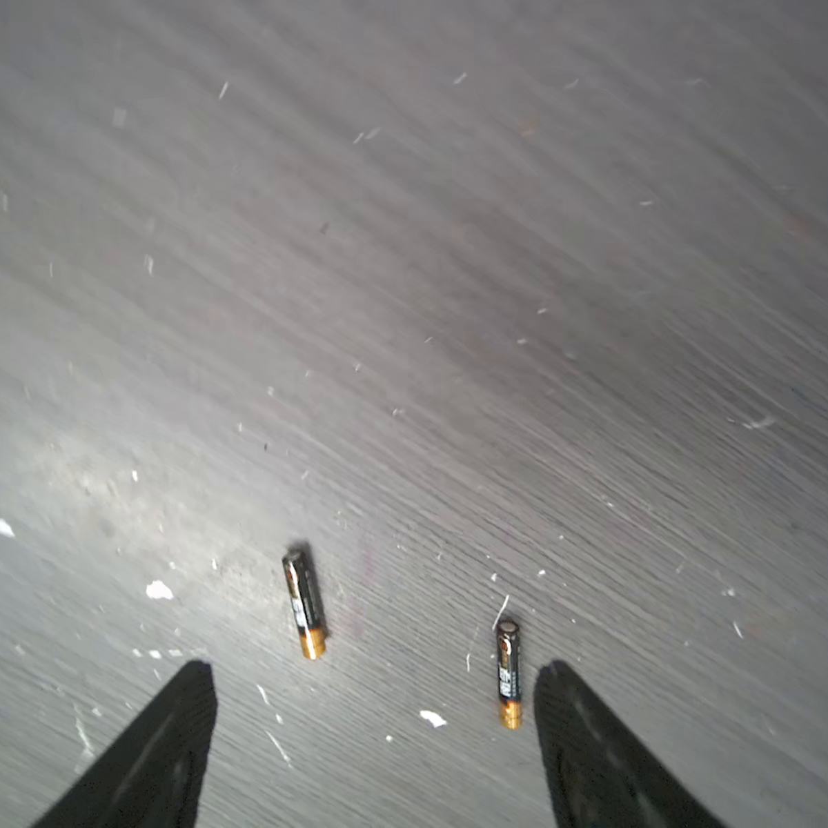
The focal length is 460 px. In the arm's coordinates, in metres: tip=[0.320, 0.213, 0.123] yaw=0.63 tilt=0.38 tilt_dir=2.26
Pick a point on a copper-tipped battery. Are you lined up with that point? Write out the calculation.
Copper-tipped battery: at (308, 616)
Where the gripper would land: (379, 519)
Offset right in the image ≈ -0.030 m
Offset up in the image ≈ -0.038 m
Image right, in the arm's axes = (cos(yaw), sin(yaw)) = (cos(0.63), sin(0.63)) = (0.808, 0.589)
Image up, in the arm's axes = (-sin(yaw), cos(yaw)) = (-0.589, 0.808)
Move = offset right · image right + offset up · image up = -0.030 · (0.808, 0.589) + (-0.038) · (-0.589, 0.808) = (-0.002, -0.048) m
Goal = tip + move = (0.320, 0.213) + (-0.002, -0.048) = (0.318, 0.165) m
Length of the move = √((-0.002)² + (-0.048)²) = 0.048 m
Lined up (within 0.02 m)? 0.048 ≥ 0.02, so no
